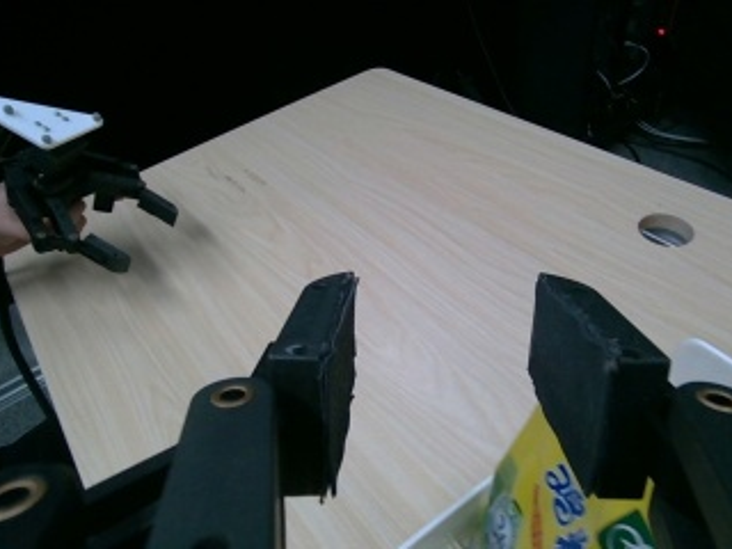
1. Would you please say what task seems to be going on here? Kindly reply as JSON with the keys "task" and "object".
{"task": "handling a packaged item with a gripper", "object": "yellow packet"}
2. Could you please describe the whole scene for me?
Two black gripper fingers reach over a light wood-grain tabletop, with a yellow packet and part of a white container below the right finger. Another black gripper with a white plate on top is at the left, with part of a hand visible beside it. The background is dark, with some cables and a small red light at the upper right.
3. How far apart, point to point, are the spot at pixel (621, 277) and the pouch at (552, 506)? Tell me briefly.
Around 30.3 cm, point to point.
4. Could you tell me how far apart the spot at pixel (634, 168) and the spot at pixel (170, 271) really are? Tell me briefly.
Roughly 51.6 cm.
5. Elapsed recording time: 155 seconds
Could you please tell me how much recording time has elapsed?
The elapsed recording time is 155 seconds.
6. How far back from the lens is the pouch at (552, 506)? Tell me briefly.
18.0 cm, roughly.
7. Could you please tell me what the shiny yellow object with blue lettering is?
A yellow packet
